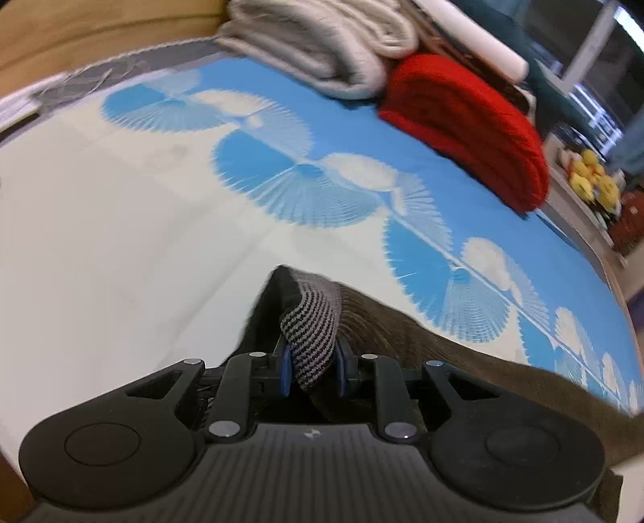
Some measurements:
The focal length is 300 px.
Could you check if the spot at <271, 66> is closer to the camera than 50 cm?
no

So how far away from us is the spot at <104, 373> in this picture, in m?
I'd say 0.190 m.

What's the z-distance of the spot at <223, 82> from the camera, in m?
That's 0.564 m.

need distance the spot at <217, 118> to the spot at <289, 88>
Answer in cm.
About 29.4 cm.

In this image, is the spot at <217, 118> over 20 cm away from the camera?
yes

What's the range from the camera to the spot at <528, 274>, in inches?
Around 21.7 in.

